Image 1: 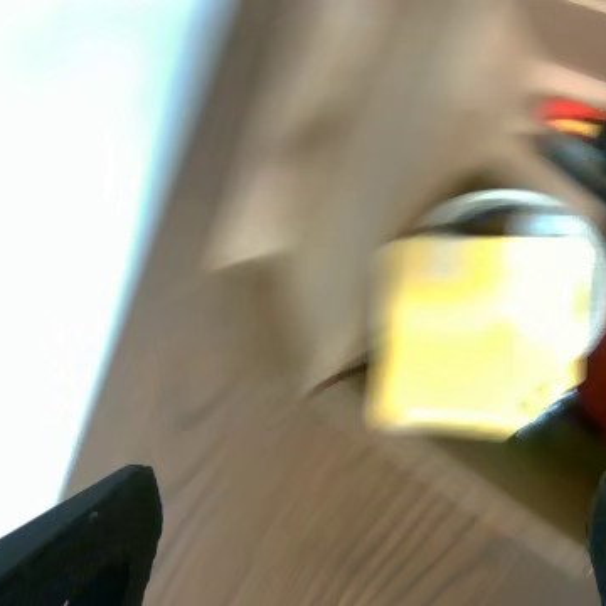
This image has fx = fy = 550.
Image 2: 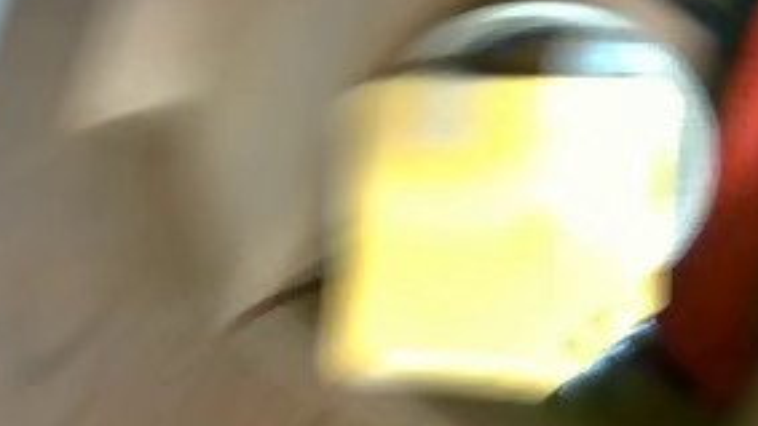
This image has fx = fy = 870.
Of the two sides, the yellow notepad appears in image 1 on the right.
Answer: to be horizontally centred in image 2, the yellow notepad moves left.
